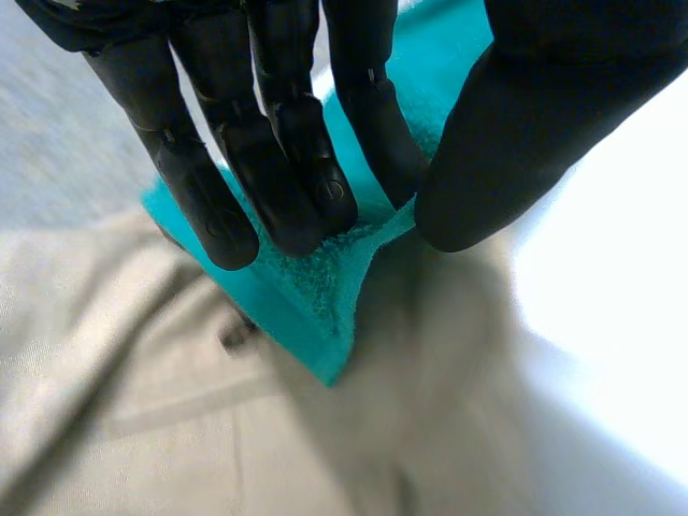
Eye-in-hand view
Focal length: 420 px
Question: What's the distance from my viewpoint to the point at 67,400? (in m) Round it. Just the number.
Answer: 0.16

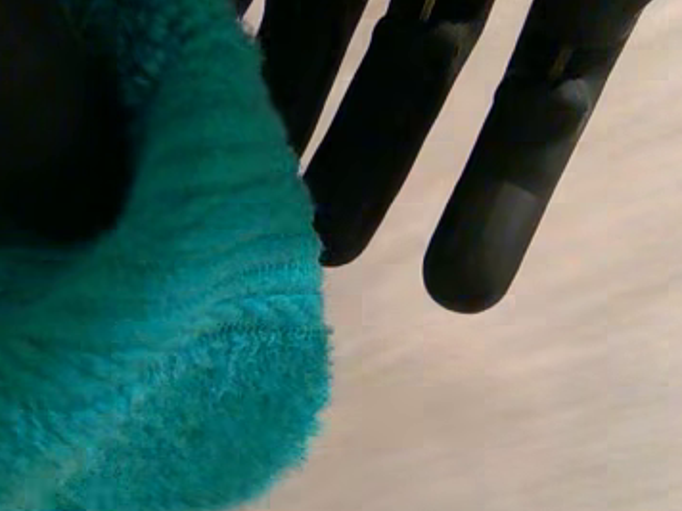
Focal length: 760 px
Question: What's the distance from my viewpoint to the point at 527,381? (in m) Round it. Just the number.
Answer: 0.52

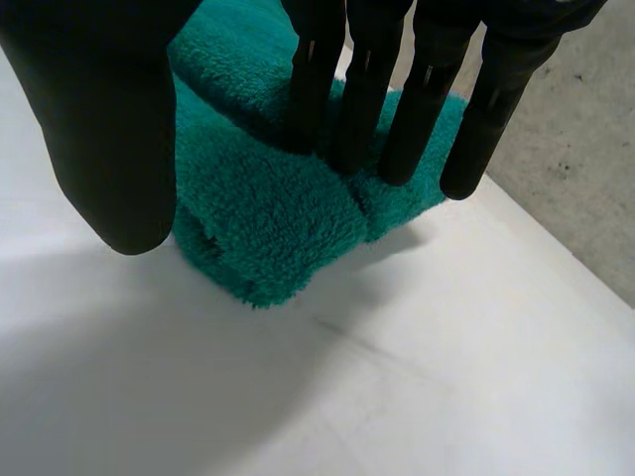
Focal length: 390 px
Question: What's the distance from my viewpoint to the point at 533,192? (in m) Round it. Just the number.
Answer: 0.56

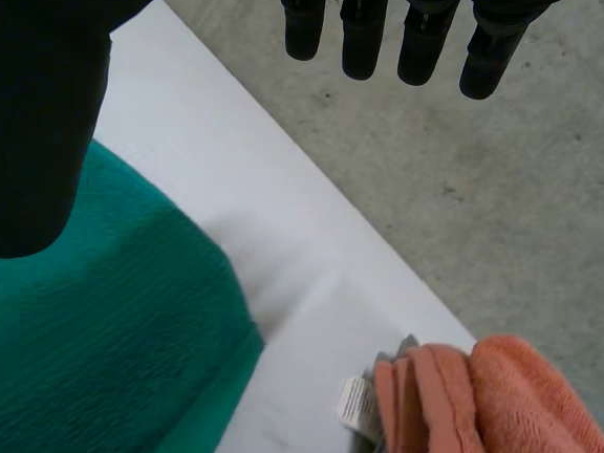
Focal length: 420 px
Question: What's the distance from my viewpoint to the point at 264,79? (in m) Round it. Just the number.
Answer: 0.58

